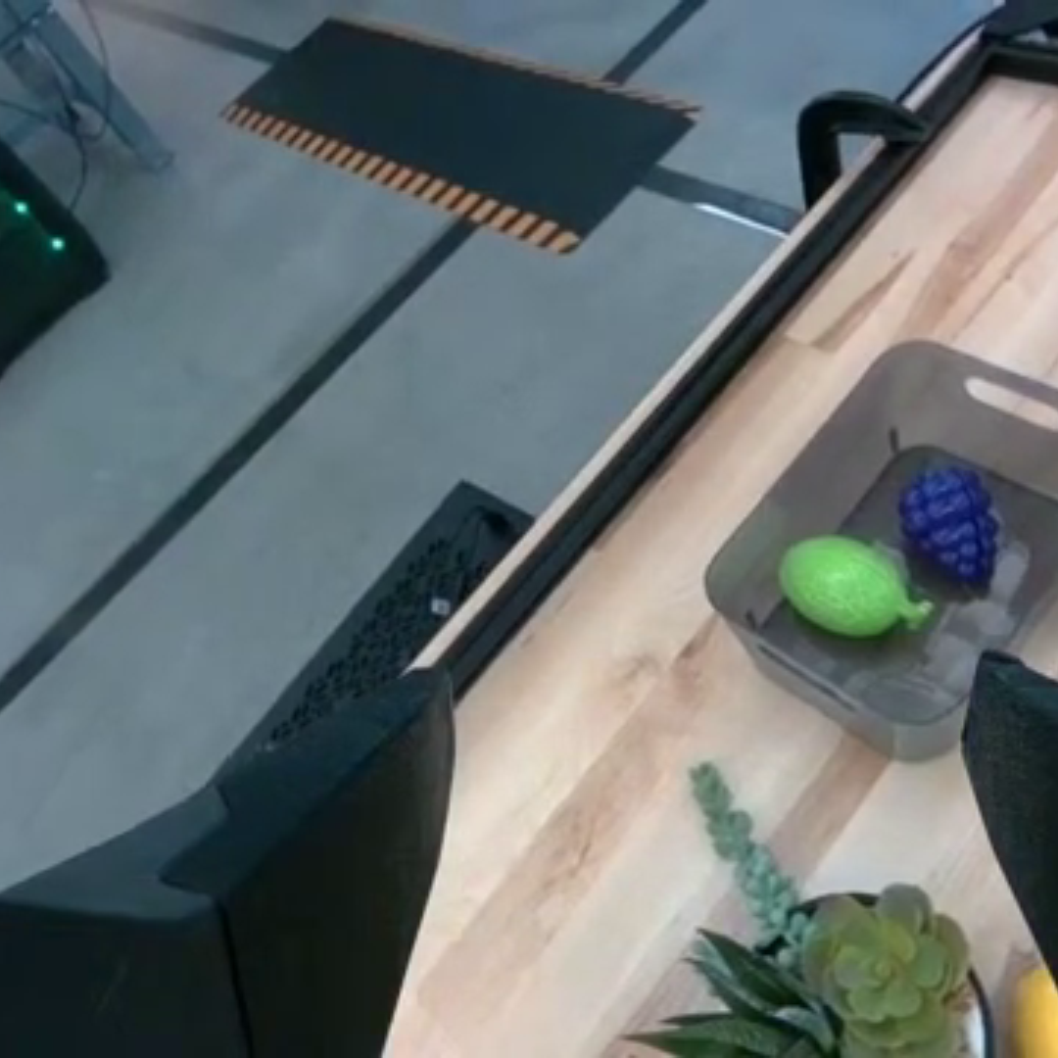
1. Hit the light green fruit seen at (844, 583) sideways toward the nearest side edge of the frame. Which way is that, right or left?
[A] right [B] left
A
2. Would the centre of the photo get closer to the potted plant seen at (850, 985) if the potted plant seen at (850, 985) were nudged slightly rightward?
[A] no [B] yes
A
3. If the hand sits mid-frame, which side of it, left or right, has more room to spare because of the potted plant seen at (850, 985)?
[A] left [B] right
A
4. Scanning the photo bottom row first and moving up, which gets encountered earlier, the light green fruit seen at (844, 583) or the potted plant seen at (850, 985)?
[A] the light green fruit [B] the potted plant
B
